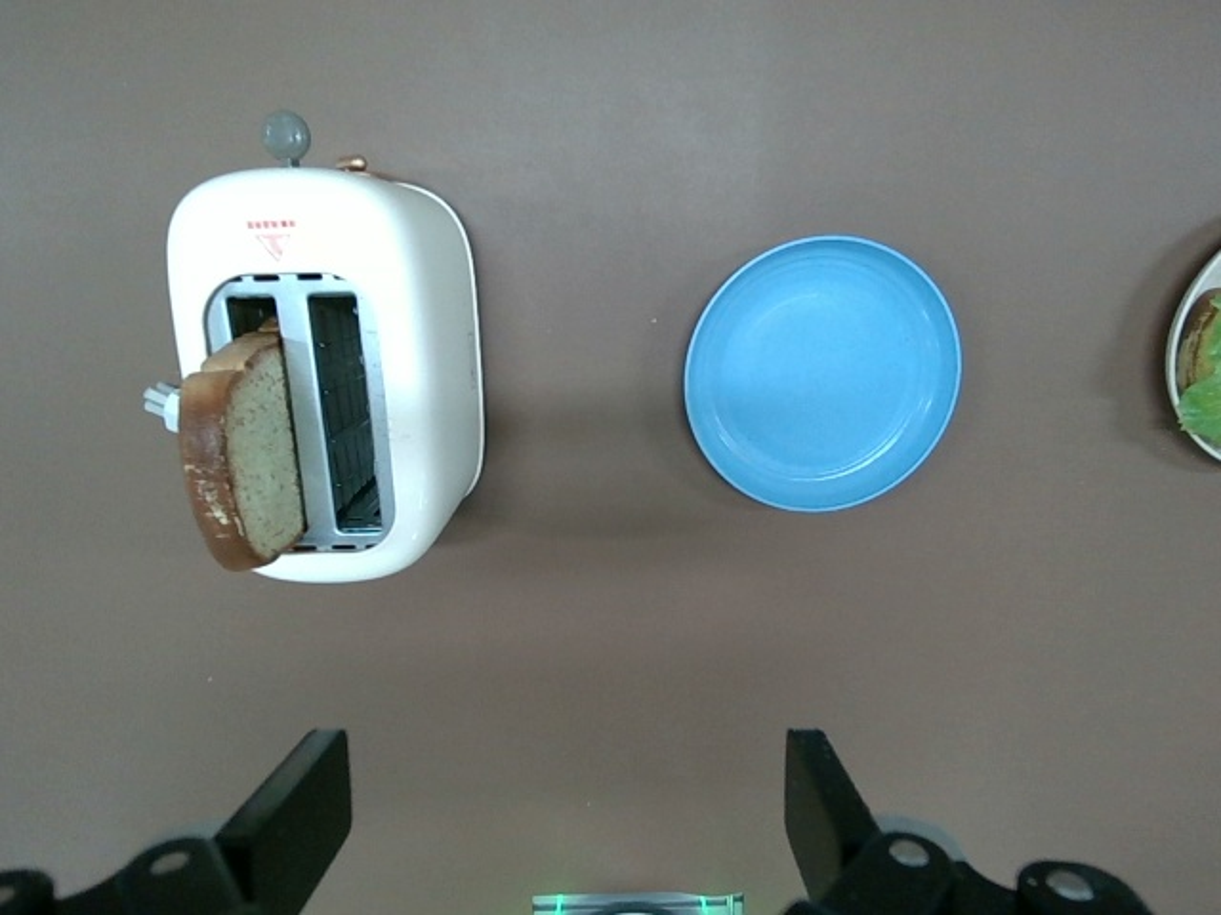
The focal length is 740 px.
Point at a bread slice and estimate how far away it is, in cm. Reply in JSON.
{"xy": [235, 414], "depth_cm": 33.3}
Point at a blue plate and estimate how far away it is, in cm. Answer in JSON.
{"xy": [825, 357], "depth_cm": 54.2}
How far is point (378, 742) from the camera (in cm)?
63.1
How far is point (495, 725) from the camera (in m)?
0.63
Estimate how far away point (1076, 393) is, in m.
0.56
